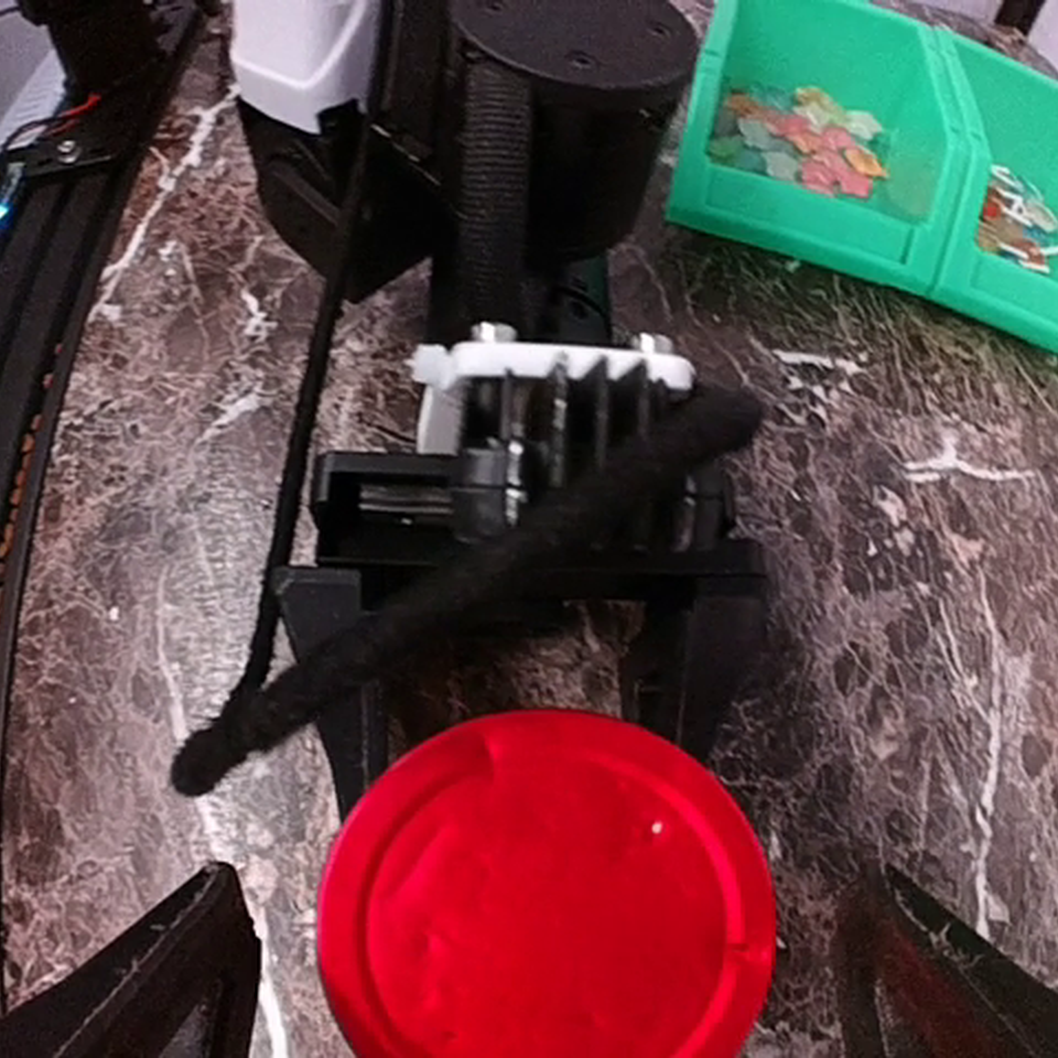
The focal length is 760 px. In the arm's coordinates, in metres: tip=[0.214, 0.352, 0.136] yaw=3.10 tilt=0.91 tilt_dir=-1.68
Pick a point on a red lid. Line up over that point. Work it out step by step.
Red lid: pixel (547, 887)
Where the gripper would land: (546, 913)
Offset right in the picture: about 0.000 m
Offset up in the picture: about 0.004 m
Picture right, in the arm's axes = (cos(yaw), sin(yaw)) = (cos(3.10), sin(3.10)) = (-0.999, 0.042)
Picture up, in the arm's axes = (-sin(yaw), cos(yaw)) = (-0.042, -0.999)
Move = offset right * picture right + offset up * picture up = 0.000 * (-0.999, 0.042) + 0.004 * (-0.042, -0.999) = (0.000, -0.004) m
New position = tip + move = (0.214, 0.352) + (0.000, -0.004) = (0.214, 0.348) m
Length of the move = sqrt(0.000^2 + (-0.004)^2) = 0.004 m
Lined up already (within 0.02 m)? 0.004 < 0.02, so yes
